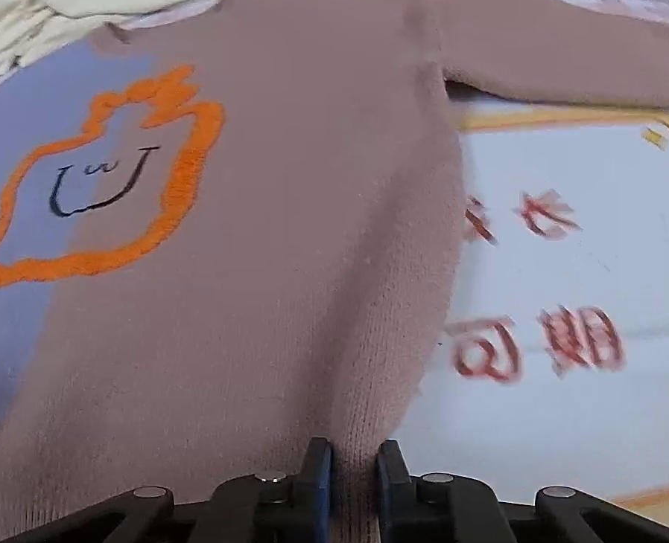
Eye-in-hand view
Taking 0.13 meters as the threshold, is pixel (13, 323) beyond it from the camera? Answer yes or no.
Yes.
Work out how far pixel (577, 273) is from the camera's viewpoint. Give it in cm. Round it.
20 centimeters.
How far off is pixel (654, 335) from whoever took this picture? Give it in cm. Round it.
18 centimeters.
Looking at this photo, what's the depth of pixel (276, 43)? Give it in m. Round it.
0.34 meters.
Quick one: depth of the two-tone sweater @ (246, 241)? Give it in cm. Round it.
21 centimeters.
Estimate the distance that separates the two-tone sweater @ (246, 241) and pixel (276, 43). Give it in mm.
194 millimeters.
